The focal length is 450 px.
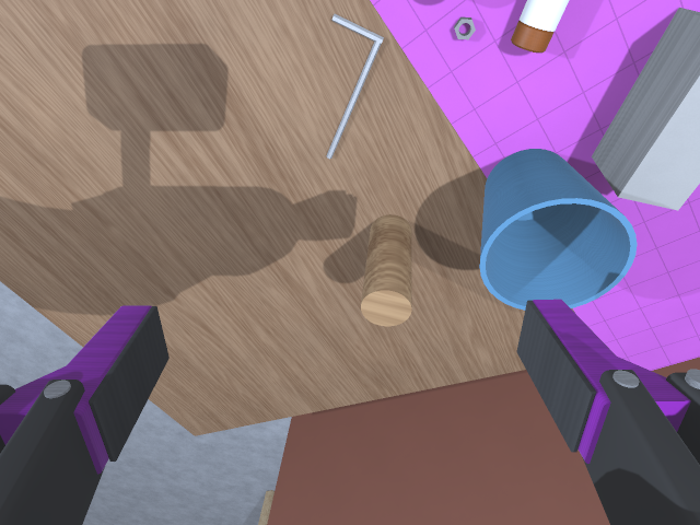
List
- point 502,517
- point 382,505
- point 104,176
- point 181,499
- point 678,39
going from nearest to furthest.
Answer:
1. point 678,39
2. point 104,176
3. point 502,517
4. point 382,505
5. point 181,499

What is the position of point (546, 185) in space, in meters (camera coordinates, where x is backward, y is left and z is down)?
(-0.231, -0.100, -0.039)

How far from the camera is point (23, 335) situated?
4.970ft

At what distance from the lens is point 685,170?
0.754 feet

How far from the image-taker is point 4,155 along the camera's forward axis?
326 millimetres

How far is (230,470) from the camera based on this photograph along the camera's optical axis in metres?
2.00

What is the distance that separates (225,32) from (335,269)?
0.596ft

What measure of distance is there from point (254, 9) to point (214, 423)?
0.45 metres

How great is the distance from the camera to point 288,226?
340 millimetres

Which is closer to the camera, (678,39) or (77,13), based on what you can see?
(678,39)

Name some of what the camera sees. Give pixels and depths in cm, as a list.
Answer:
- cup [551, 236]: 29.1 cm
- hex key [361, 79]: 26.2 cm
- nut [468, 33]: 24.0 cm
- cylinder [388, 272]: 27.5 cm
- block [658, 124]: 22.2 cm

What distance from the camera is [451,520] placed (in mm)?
535

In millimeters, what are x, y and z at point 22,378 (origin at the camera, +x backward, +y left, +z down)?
(-1694, 1225, 435)

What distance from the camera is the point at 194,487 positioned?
2155 mm

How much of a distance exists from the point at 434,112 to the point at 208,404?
1.329 ft

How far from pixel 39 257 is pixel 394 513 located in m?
0.49

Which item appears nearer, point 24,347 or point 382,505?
point 382,505

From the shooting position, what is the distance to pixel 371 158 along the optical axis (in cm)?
29.7
